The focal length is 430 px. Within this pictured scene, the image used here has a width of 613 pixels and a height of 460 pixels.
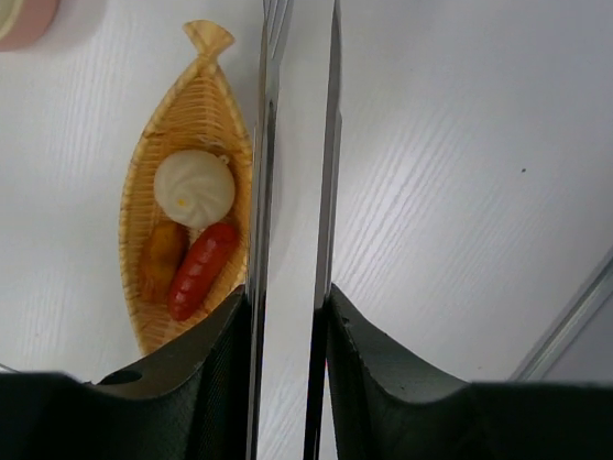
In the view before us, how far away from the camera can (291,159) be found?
32.7 cm

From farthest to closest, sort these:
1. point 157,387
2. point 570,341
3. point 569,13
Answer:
point 570,341 > point 569,13 > point 157,387

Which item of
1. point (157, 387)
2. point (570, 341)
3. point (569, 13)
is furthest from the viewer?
point (570, 341)

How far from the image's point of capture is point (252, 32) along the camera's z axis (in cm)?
30.1

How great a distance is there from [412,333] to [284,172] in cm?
17.1

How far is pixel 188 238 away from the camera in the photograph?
1.169 feet

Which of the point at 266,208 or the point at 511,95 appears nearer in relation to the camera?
the point at 511,95

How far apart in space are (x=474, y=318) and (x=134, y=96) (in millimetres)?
320

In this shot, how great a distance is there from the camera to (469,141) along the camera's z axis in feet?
1.00

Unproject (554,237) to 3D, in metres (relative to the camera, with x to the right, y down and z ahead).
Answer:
(0.183, 0.005, 0.320)

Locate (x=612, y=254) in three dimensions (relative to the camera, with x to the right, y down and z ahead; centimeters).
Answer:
(22.5, 1.8, 32.0)

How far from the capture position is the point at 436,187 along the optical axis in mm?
320

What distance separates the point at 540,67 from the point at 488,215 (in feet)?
0.34

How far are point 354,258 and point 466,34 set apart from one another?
0.18 m

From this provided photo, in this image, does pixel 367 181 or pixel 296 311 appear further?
pixel 296 311

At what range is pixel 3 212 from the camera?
0.38 meters

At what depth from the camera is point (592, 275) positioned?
32.7 centimetres

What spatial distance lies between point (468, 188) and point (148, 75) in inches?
9.92

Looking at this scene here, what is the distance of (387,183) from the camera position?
323mm

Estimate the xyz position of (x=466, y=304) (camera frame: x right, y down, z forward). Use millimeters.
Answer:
(127, 59, 346)

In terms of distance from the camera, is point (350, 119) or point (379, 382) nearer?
point (379, 382)

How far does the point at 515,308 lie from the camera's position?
0.34 meters

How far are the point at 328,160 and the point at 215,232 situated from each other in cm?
10.1
